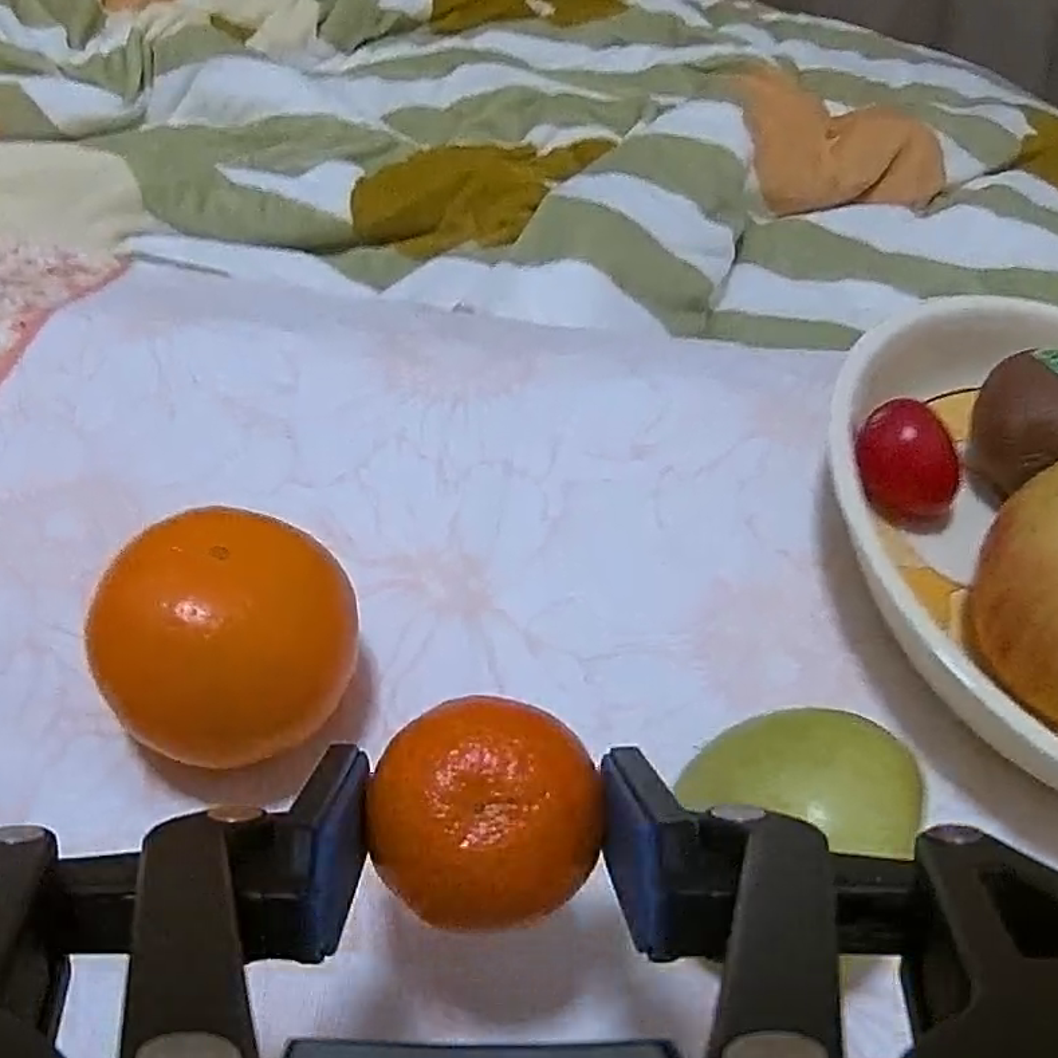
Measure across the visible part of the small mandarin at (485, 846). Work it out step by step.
Real span ~ 3.2 cm
Edge pixels: (485, 697), (485, 931)
Span in pixels = 931 - 697 = 234 px
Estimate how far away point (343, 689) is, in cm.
21.2
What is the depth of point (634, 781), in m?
0.125
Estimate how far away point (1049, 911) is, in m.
0.074
